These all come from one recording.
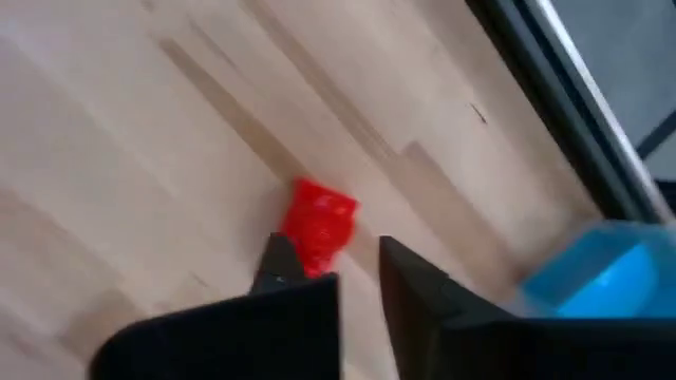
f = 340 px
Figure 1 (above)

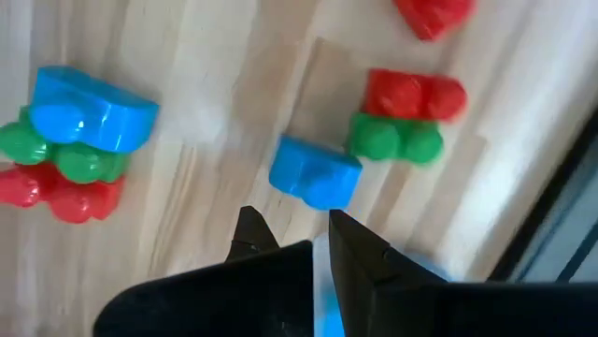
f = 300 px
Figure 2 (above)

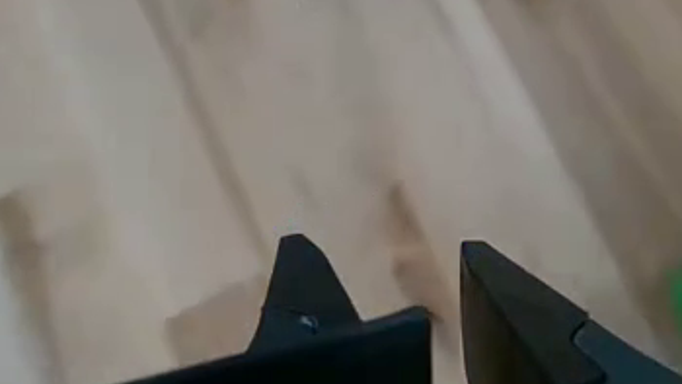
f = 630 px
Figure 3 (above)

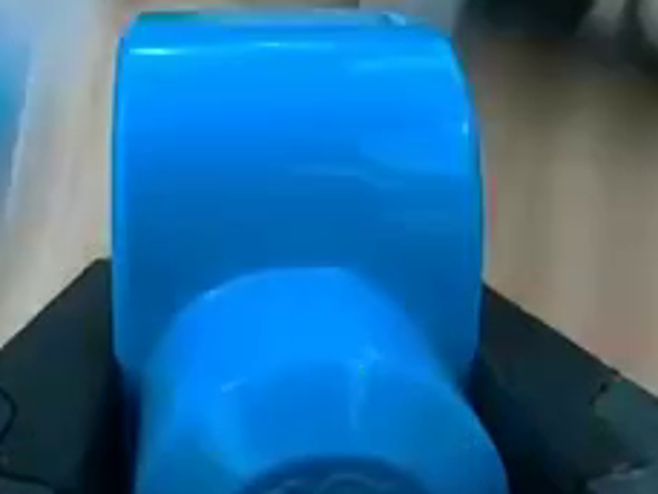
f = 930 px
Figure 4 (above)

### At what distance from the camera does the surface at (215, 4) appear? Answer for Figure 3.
~20.4 centimetres

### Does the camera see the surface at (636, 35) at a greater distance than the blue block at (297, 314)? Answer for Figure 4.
Yes

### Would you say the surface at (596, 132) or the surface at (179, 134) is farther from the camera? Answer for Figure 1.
The surface at (596, 132)

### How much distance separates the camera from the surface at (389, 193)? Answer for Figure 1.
~19.5 centimetres

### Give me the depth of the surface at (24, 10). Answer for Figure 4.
~41.7 centimetres

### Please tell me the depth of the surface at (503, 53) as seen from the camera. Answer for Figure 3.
~17.4 centimetres

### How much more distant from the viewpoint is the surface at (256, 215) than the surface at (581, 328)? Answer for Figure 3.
~12.5 centimetres

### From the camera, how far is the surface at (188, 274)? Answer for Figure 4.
~7.9 centimetres

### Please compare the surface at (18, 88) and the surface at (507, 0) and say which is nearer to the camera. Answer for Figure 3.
The surface at (507, 0)

